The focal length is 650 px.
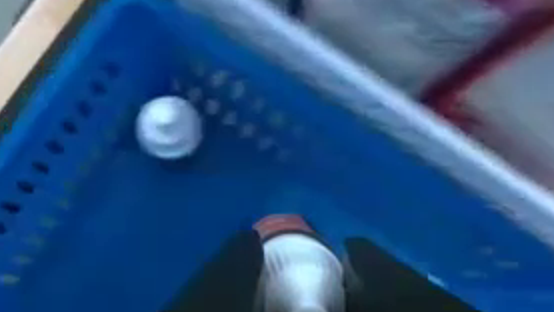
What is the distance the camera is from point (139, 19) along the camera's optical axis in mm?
179

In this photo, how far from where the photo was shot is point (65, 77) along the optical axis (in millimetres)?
167

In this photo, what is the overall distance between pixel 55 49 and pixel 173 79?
0.136 ft

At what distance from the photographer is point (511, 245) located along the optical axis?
6.85 inches

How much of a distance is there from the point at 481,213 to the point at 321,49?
6.3cm

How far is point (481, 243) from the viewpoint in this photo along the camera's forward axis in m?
0.181

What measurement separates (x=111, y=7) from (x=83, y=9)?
0.047 metres

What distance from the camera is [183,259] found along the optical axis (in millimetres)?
214

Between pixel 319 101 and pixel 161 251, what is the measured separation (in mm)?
79

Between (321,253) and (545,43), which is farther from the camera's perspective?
(545,43)

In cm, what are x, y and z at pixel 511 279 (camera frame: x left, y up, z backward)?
(-6.6, -3.5, -18.8)

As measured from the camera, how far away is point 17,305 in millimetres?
202

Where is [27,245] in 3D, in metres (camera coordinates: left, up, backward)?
(0.076, -0.027, -0.193)

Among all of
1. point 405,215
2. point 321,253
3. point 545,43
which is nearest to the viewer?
point 321,253

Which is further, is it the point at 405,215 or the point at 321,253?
the point at 405,215

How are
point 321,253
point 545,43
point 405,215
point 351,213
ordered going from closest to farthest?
point 321,253, point 545,43, point 405,215, point 351,213

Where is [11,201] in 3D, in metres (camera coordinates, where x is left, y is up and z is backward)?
(0.073, -0.012, -0.173)

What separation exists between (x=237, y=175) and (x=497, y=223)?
0.086 meters

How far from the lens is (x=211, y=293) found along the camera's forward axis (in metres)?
0.081

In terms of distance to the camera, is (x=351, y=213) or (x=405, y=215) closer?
(x=405, y=215)

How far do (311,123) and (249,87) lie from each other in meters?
0.020

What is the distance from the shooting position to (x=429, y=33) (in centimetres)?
13.6

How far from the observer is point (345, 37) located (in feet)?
0.520
